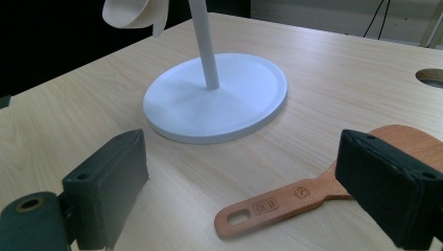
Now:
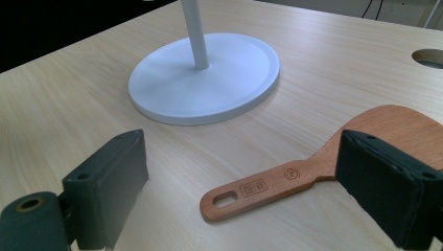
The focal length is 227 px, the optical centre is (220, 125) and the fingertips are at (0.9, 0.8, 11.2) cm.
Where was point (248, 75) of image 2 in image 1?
[257, 95]
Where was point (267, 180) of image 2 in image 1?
[279, 198]
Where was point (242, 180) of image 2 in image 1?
[255, 198]
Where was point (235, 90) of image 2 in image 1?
[245, 109]
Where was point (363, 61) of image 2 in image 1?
[367, 80]
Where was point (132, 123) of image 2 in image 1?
[147, 142]
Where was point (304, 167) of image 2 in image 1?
[313, 186]
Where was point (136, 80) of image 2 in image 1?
[150, 98]
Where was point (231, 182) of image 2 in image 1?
[244, 200]
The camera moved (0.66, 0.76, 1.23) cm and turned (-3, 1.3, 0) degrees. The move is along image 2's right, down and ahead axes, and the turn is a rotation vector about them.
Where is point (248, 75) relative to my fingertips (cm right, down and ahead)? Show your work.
Match in image 1: (257, 95)
Lens distortion: small
With the camera's turn undone = (257, 95) rotated by (3, -1.3, 0) degrees = (252, 83)
Parallax in y = 83 - 75 = 8 px, too small to triangulate
Depth by eye ~ 28.4 cm
Right of the camera = (x - centre x) * depth / focal length = (248 - 220) * 28.4 / 227 = 3.5 cm
Down from the camera = (y - centre y) * depth / focal length = (75 - 125) * 28.4 / 227 = -6.3 cm
From the fingertips = (right, down, depth) - fingertips = (3.5, -6.3, 28.4) - (0.9, 0.8, 11.2) = (2.6, -7.1, 17.2) cm
Between the fingers? no
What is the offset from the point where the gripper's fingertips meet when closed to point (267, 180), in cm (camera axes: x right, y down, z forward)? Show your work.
Match in image 1: (279, 198)
Lens distortion: small
With the camera's turn undone = (279, 198) rotated by (3, -1.3, 0) degrees = (273, 185)
Parallax in x = 273 - 267 = 6 px, too small to triangulate
Depth by eye ~ 18.0 cm
Right of the camera = (x - centre x) * depth / focal length = (267 - 220) * 18.0 / 227 = 3.7 cm
Down from the camera = (y - centre y) * depth / focal length = (180 - 125) * 18.0 / 227 = 4.4 cm
From the fingertips = (right, down, depth) - fingertips = (3.7, 4.4, 18.0) - (0.9, 0.8, 11.2) = (2.8, 3.6, 6.8) cm
Between the fingers? no
